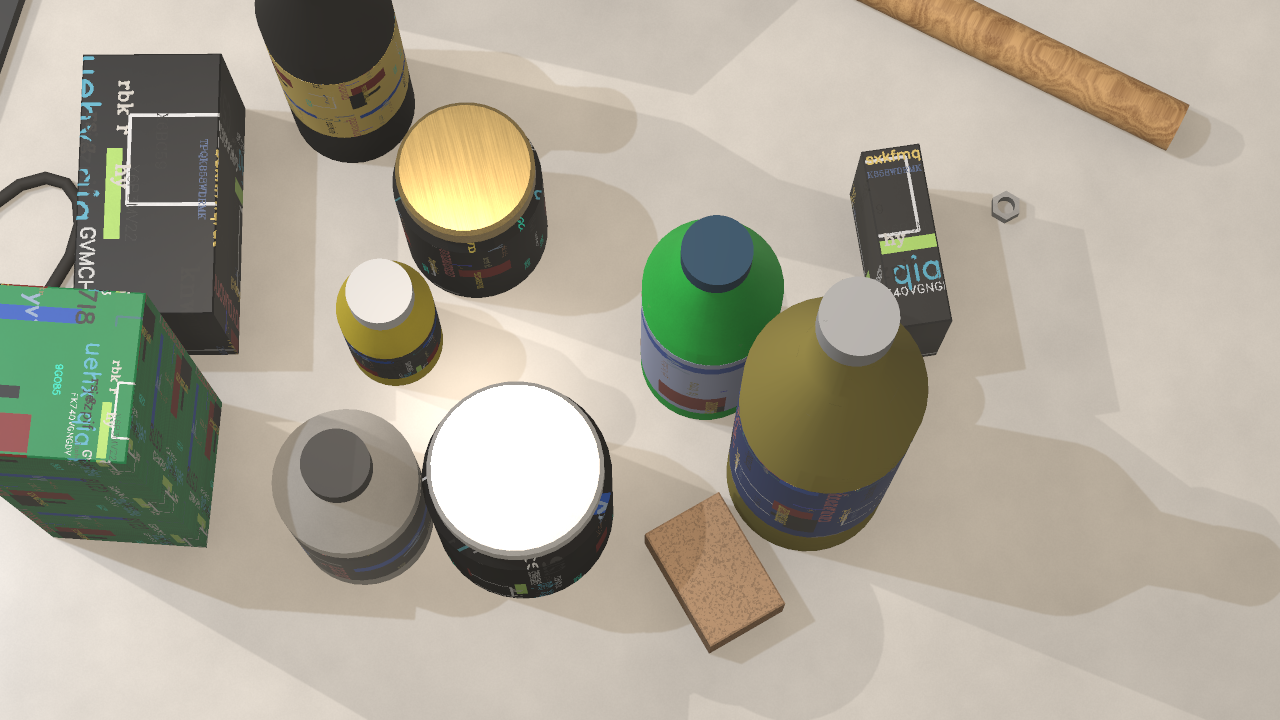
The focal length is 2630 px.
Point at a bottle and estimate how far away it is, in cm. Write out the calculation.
Location: (390, 322)
Edges: (345, 339), (434, 304)
Size in pixels = √((434 - 345)² + (339 - 304)²) = 96 px
True size ≈ 4.4 cm
Depth = focal length · true size / size in pixels = 2630 · 4.4 / 96 = 120.5 cm
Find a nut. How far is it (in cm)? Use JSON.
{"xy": [1009, 199], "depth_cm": 128.4}
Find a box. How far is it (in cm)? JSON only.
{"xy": [902, 240], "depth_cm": 121.1}
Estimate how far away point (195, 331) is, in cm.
122.2
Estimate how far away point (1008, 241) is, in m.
1.283
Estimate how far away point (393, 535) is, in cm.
115.6
